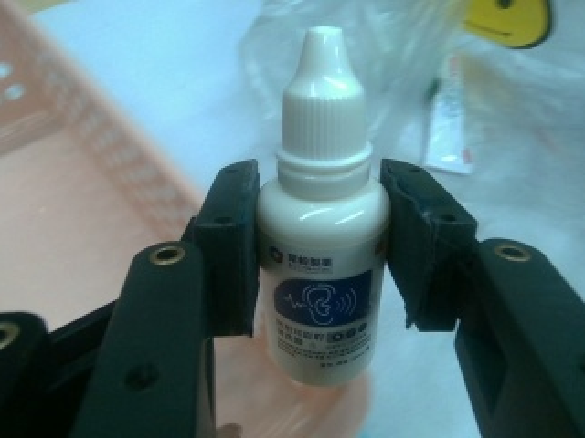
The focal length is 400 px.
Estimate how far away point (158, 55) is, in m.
0.322
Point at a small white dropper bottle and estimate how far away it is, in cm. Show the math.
Position in the image: (322, 247)
Edges: (324, 26), (324, 384)
Apparent size = 384 - 26 = 358 px
Actual size ≈ 9.0 cm
Depth = focal length · actual size / apparent size = 400 · 9.0 / 358 = 10.1 cm
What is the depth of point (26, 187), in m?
0.241
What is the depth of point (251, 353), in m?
0.203
